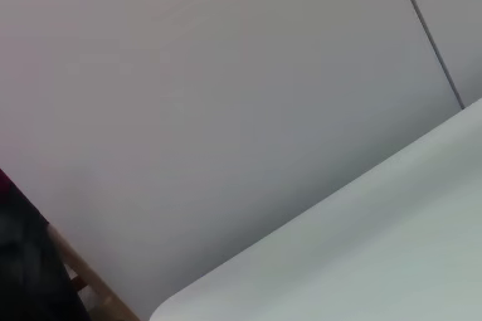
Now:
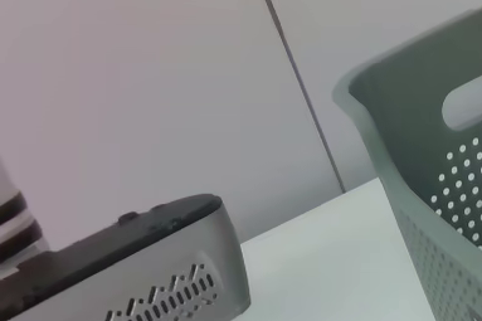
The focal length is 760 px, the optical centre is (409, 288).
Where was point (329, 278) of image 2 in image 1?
[461, 195]
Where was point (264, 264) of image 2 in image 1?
[392, 189]
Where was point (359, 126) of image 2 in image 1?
out of view
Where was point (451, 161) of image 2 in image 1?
out of view
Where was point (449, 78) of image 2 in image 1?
out of view
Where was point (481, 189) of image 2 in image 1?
out of view
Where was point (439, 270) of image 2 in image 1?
out of view
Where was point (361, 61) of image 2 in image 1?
out of view
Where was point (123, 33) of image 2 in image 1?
out of view
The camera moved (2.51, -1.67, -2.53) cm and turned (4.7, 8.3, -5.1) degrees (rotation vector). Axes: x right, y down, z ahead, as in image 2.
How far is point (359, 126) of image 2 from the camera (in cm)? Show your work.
In image 1: out of view, so can't triangulate
Depth ≈ 37.9 cm
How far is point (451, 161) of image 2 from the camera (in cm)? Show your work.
In image 1: out of view, so can't triangulate
Depth ≈ 48.6 cm
